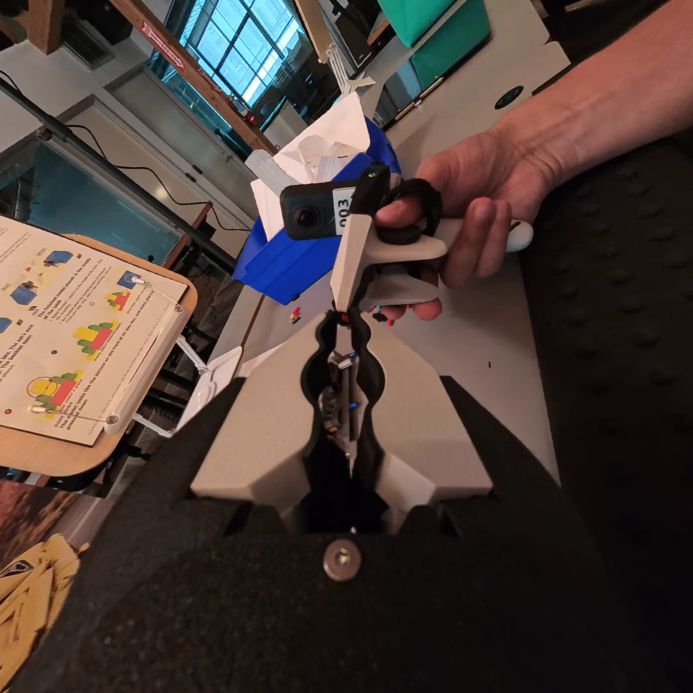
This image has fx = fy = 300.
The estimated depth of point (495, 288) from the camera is 25.5 cm.
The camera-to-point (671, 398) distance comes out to 13.2 cm.
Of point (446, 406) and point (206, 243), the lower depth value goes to point (446, 406).
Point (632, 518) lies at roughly 12.2 cm from the camera.
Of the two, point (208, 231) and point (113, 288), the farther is point (208, 231).
